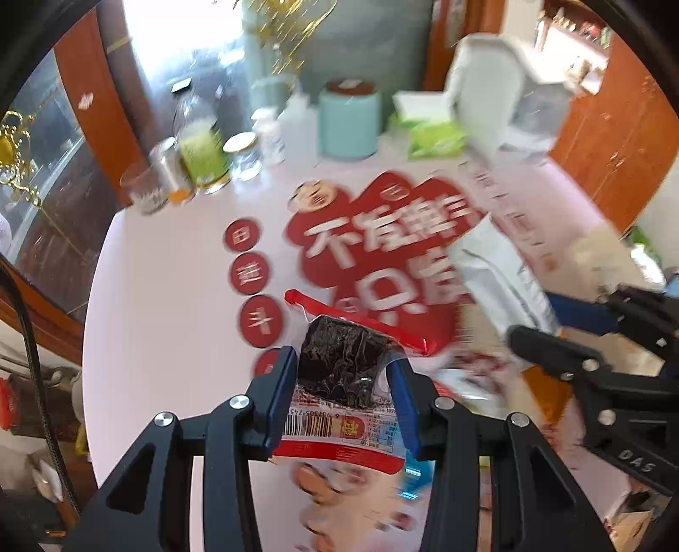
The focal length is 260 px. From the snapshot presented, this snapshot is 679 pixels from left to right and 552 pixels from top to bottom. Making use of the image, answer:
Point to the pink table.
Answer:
[169, 296]

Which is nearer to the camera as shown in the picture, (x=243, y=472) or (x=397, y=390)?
(x=243, y=472)

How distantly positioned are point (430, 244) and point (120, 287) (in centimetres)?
44.0

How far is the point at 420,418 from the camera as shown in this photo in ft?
0.232

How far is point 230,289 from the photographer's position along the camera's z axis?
28.4 centimetres

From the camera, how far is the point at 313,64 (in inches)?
13.46

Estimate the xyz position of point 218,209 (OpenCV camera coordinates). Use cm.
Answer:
(-17.7, -11.6, 34.9)

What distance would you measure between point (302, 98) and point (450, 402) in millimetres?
412

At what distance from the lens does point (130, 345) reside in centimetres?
24.1

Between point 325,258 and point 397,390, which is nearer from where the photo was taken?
point 397,390

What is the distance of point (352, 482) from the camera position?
0.187 meters

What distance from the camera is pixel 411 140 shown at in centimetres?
39.4

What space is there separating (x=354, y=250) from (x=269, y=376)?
0.781 ft

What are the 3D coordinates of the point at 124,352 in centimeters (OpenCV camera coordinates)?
(-26.5, 8.0, 23.6)

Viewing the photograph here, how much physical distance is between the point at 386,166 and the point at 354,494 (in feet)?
1.503

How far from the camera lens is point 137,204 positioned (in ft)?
1.132

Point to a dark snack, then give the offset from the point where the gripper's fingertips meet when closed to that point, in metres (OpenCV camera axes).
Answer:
(340,364), offset (0.001, -0.001, -0.021)

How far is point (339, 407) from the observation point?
0.108 meters

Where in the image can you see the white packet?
[492, 267]

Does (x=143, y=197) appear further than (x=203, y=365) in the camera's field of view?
Yes
